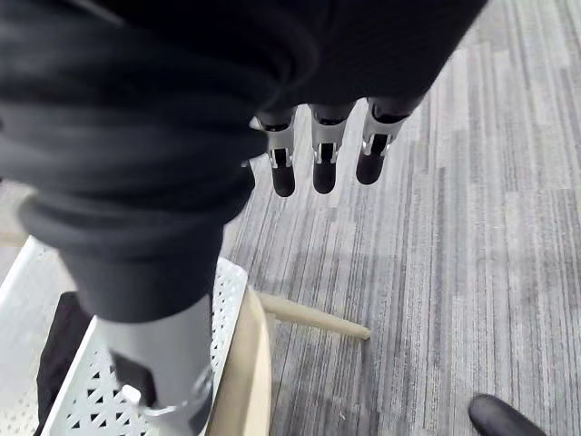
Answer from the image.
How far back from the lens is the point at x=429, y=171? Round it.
Approximately 67 cm.
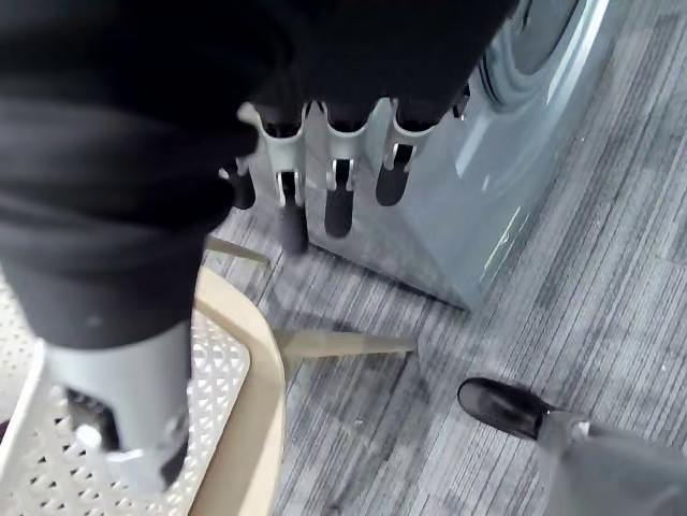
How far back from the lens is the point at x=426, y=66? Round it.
Approximately 7 cm.
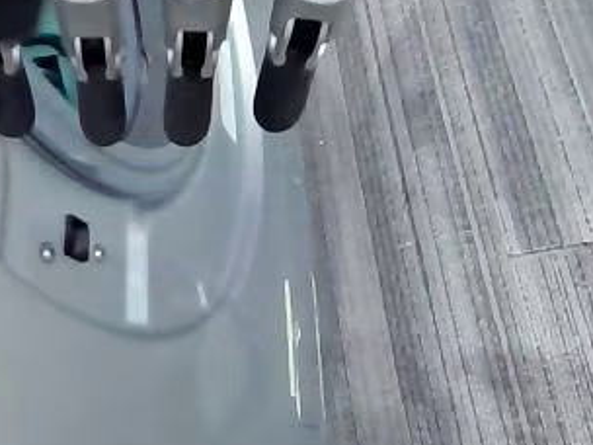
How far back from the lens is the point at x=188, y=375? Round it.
Approximately 37 cm.
